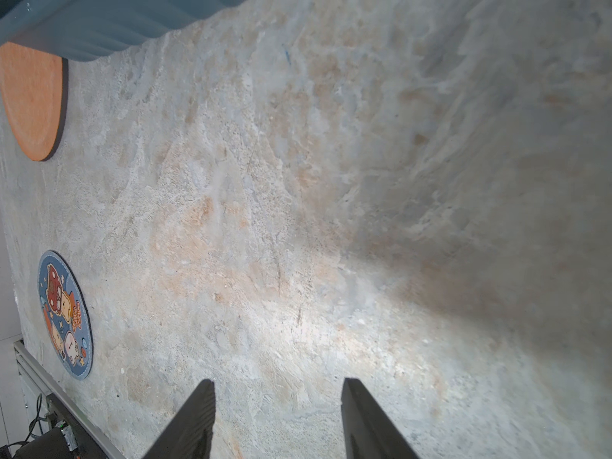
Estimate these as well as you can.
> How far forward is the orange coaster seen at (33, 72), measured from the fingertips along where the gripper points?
The orange coaster seen at (33, 72) is 11.3 inches ahead.
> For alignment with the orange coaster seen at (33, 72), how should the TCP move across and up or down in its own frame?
11.4 inches left and 4.7 inches up.
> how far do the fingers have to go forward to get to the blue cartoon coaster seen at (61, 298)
Still 9.5 inches.
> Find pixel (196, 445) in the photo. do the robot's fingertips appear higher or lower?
In the photo, the robot's fingertips appear higher than pixel (196, 445).
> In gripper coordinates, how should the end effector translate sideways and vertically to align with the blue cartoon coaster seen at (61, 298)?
The alignment correction needed for the blue cartoon coaster seen at (61, 298) in the gripper's frame is 12.8 inches left and 6.0 inches down.
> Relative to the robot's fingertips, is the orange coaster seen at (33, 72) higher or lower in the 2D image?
In the 2D image, the orange coaster seen at (33, 72) appears higher than the robot's fingertips.
